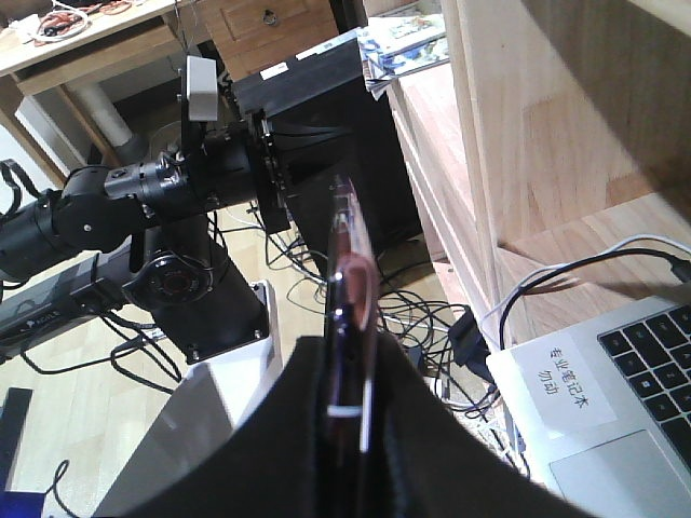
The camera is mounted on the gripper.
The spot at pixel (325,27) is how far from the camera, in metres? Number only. 1.837
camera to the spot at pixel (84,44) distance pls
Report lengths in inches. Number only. 69.5
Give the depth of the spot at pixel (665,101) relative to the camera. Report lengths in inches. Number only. 17.9
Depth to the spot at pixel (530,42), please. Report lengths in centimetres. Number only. 39.6
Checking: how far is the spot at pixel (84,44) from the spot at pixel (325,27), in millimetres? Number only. 796
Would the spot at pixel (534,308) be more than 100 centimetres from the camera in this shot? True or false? false
